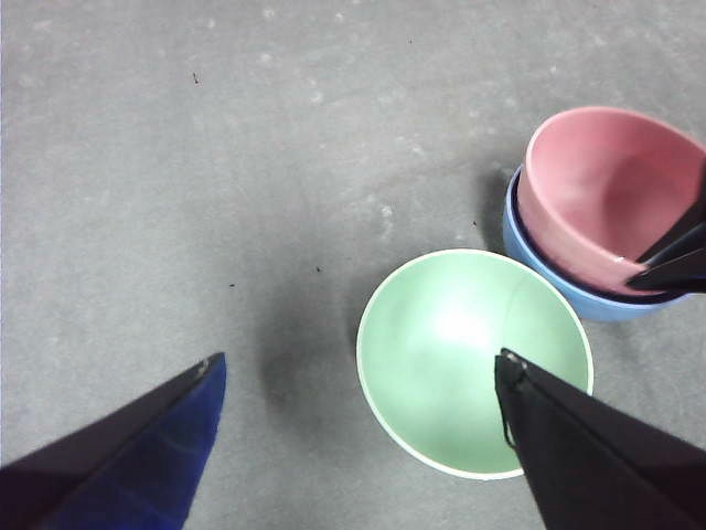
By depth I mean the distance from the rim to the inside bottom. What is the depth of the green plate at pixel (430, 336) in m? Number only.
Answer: 0.065
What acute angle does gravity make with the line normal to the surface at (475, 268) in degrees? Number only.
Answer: 68
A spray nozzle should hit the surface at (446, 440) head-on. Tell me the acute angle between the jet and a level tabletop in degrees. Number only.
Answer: 35
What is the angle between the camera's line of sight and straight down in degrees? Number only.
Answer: 27
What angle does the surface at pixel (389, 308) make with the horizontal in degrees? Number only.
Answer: 67
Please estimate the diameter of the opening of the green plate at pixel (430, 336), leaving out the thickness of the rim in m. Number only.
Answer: 0.139
